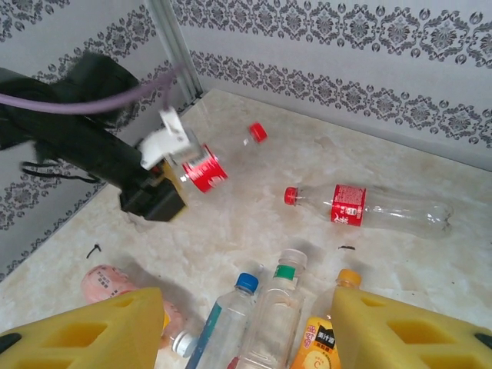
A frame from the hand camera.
Take the blue-capped bottle seen at column 246, row 284 as the reference point: in the frame, is the orange juice bottle seen at column 319, row 341 up or down from it?
Down.
The orange juice bottle seen at column 319, row 341 right or left of gripper?
Right.
would the gripper's fingertips end up beyond the orange juice bottle seen at column 319, row 341 after going 40 centimeters forward?
Yep.
